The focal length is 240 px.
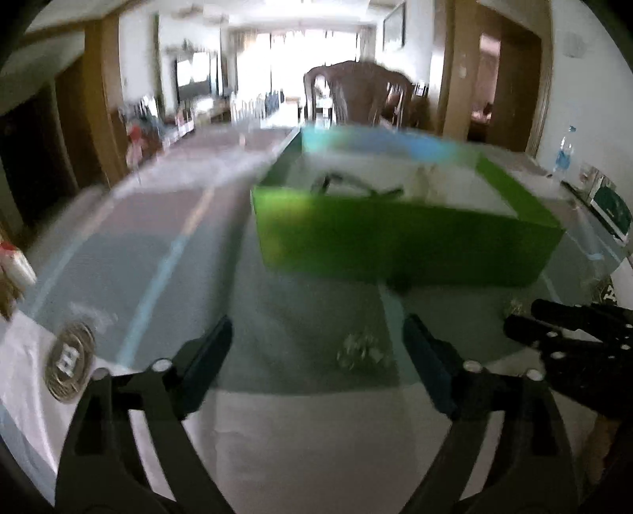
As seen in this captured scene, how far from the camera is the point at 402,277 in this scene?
7.28 inches

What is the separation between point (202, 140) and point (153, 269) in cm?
46.7

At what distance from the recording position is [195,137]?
0.574 metres

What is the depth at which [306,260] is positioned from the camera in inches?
7.15

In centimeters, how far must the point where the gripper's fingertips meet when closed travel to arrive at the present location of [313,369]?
4.0

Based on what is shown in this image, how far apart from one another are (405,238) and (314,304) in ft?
0.266

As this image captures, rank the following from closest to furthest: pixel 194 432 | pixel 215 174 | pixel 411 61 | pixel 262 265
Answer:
1. pixel 194 432
2. pixel 262 265
3. pixel 215 174
4. pixel 411 61

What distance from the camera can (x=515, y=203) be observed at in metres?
0.215

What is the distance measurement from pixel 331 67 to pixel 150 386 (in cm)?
106.8

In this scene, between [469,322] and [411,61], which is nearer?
[469,322]

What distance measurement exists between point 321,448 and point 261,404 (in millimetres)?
44

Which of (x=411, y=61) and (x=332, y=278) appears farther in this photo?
(x=411, y=61)

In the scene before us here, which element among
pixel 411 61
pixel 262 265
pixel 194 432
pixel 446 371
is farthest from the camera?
pixel 411 61

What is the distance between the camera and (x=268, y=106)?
13.755ft

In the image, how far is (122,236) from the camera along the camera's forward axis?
0.785ft

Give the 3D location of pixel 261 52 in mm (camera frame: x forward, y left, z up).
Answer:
(4168, 1277, 4627)

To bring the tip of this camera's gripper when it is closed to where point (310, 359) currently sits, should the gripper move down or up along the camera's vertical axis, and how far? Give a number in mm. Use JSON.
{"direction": "down", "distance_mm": 34}

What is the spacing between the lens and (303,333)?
16.0 cm

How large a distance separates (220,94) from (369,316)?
5.787m

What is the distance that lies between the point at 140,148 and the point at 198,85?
229.1 cm

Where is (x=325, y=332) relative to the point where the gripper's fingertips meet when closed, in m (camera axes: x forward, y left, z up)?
(0.030, -0.006, -0.021)

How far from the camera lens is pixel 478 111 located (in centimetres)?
399.6

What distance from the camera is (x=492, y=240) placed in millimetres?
152

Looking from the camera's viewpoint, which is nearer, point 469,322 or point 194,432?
point 194,432

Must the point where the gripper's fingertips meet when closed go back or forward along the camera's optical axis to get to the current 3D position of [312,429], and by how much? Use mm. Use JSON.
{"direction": "back", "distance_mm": 21}

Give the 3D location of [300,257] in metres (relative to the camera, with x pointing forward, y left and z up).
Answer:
(0.180, 0.012, -0.005)

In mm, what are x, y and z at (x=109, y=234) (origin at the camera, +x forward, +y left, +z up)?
(244, 284, 22)
